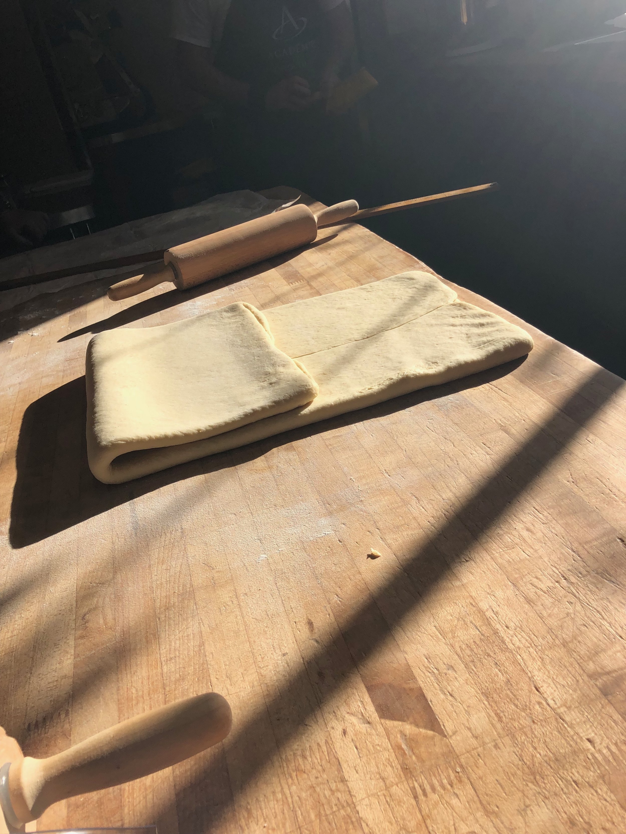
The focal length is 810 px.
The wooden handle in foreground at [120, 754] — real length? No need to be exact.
13 cm
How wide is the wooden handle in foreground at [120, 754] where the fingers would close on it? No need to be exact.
3 cm
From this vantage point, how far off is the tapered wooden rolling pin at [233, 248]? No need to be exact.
104 cm
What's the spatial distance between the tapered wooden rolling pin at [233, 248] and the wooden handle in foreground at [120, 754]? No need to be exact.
71 cm
